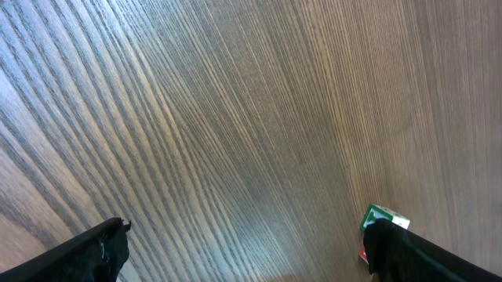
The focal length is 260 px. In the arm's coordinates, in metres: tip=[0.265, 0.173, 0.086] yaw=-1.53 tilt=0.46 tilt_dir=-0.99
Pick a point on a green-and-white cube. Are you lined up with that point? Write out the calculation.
Green-and-white cube: pixel (377, 211)
Going straight down, the gripper lands at: (195, 158)
Gap right in the picture ~ 0.186 m
Gap up in the picture ~ -0.077 m
Picture right, in the arm's axes = (cos(yaw), sin(yaw)) = (cos(-1.53), sin(-1.53)) = (0.041, -0.999)
Picture up, in the arm's axes = (-sin(yaw), cos(yaw)) = (0.999, 0.041)
Move = gap right * picture right + gap up * picture up = 0.186 * (0.041, -0.999) + (-0.077) * (0.999, 0.041) = (-0.069, -0.189) m
New position = tip + move = (0.265, 0.173) + (-0.069, -0.189) = (0.196, -0.016) m
Length of the move = sqrt((-0.069)**2 + (-0.189)**2) = 0.201 m
Lined up (within 0.02 m)? 0.201 >= 0.02, so no
